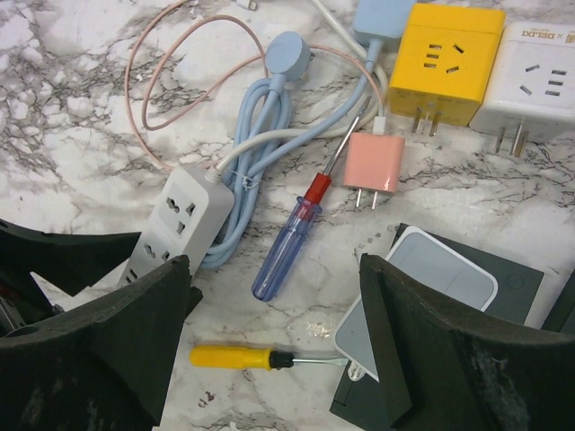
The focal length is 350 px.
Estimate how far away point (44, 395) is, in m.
0.061
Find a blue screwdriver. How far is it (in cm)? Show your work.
Position in the image: (278, 262)
Edge pixels: (259, 299), (363, 103)
Size in pixels = √((363 - 259)² + (299 - 103)²) = 222 px
Physical size ≈ 18.7 cm
Depth = focal length × physical size / size in pixels = 350 × 18.7 / 222 = 29.5 cm
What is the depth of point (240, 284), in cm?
32.7
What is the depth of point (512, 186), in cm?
26.4
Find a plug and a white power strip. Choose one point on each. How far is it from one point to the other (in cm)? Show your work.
Plug: pixel (527, 105), depth ≈ 21.2 cm
White power strip: pixel (190, 213), depth ≈ 28.2 cm
Offset in the image plane ≈ 23.3 cm
Depth offset = 28.2 - 21.2 = 7.0 cm
Distance = √(offset in the image plane² + depth offset²) = √(23.3² + 7.0²) = 24.3 cm
